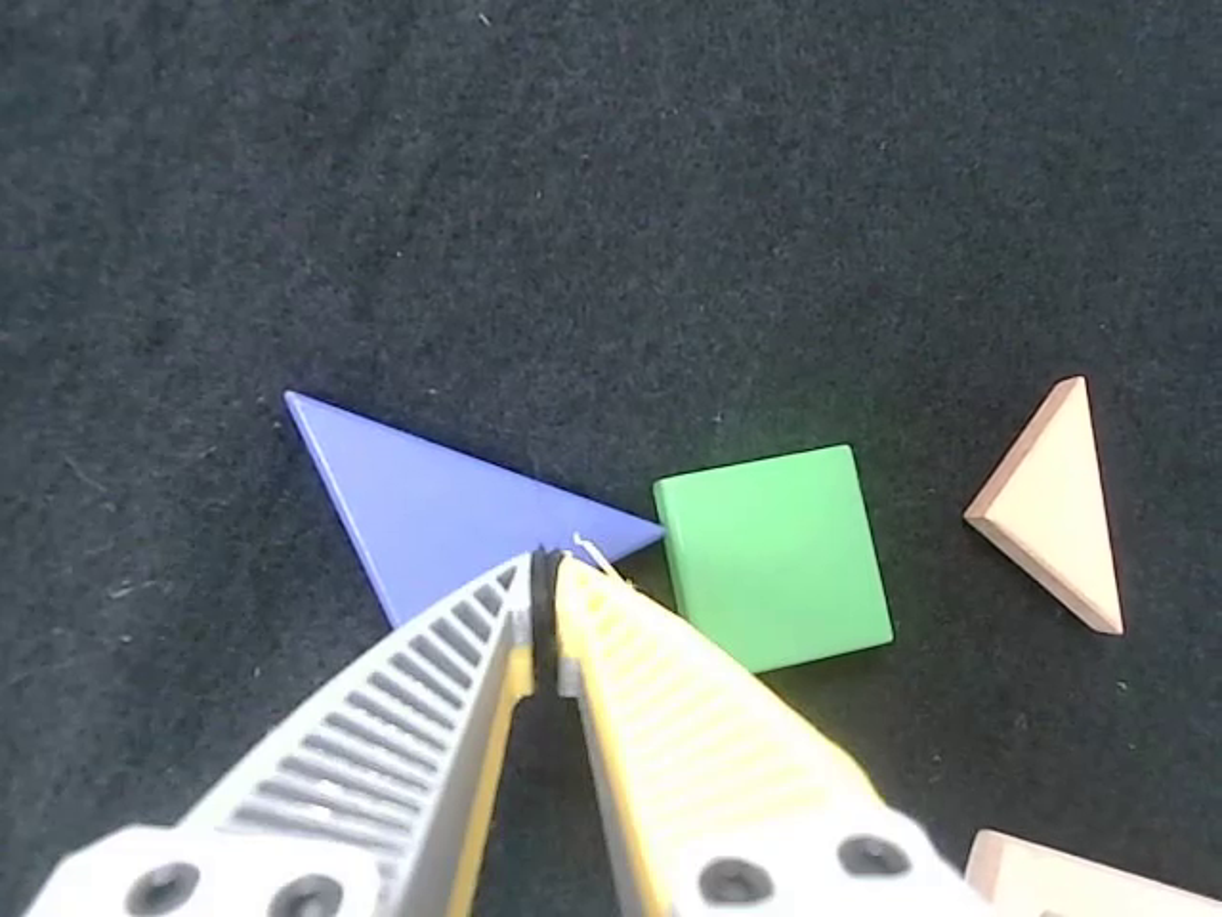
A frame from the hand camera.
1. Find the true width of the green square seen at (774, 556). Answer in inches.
1.4in
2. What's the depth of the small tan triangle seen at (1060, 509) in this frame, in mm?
159mm
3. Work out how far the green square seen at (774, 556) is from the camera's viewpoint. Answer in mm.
147mm
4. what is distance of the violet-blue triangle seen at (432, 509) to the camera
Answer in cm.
14.0cm
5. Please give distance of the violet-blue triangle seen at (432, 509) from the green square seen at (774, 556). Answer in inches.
2.3in
